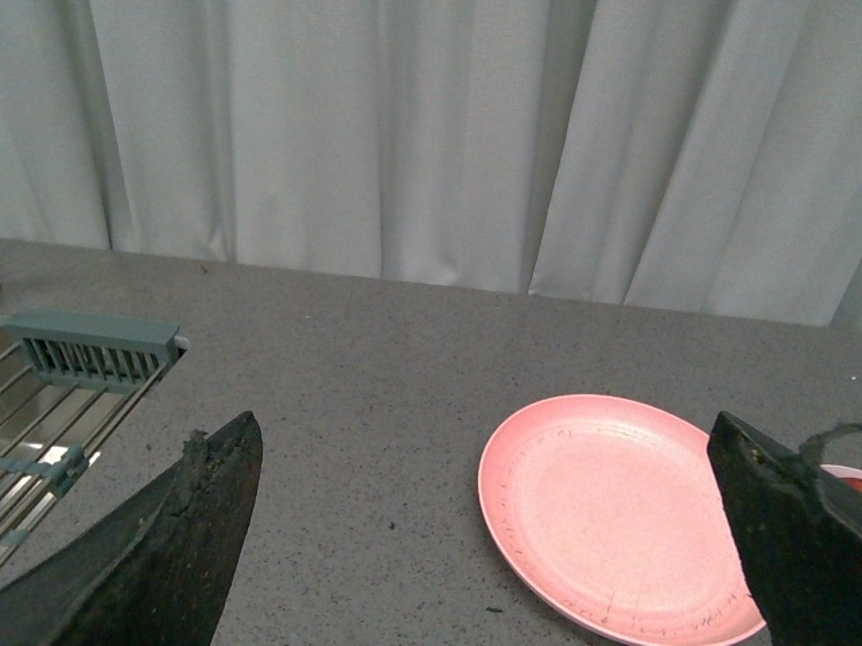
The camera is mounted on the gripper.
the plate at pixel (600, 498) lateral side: right
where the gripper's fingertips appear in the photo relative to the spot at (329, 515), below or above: above
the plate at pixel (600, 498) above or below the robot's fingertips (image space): below
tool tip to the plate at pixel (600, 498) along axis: 9 inches
